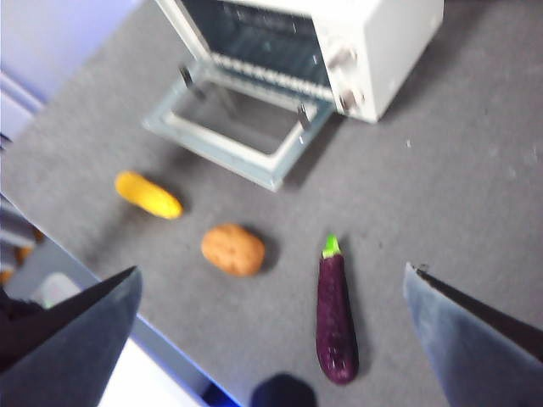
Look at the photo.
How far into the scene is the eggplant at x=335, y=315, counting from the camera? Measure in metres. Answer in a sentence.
Measured from the camera, the eggplant at x=335, y=315 is 0.440 m away.
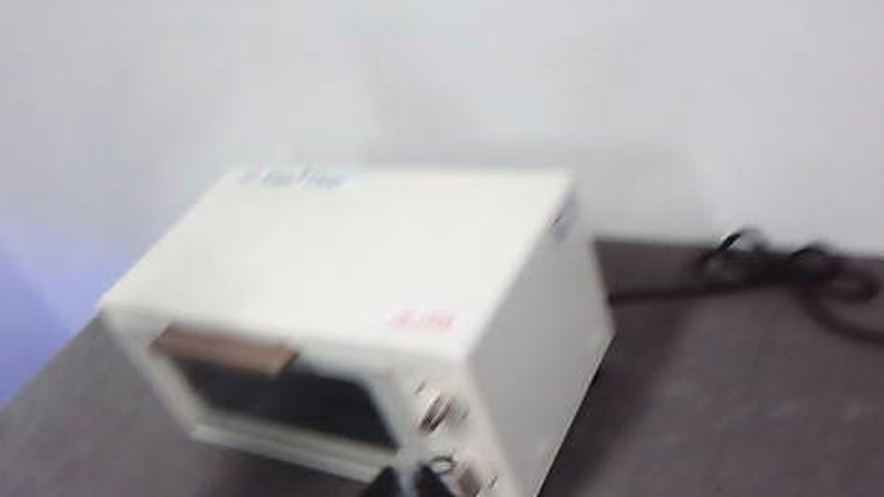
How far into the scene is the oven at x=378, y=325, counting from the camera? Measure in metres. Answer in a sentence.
Measured from the camera, the oven at x=378, y=325 is 0.579 m away.
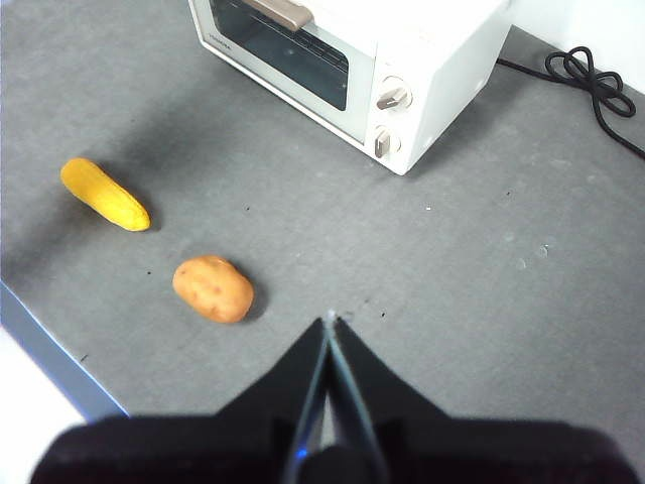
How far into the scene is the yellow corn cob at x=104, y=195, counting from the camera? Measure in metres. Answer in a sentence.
Measured from the camera, the yellow corn cob at x=104, y=195 is 0.543 m away.
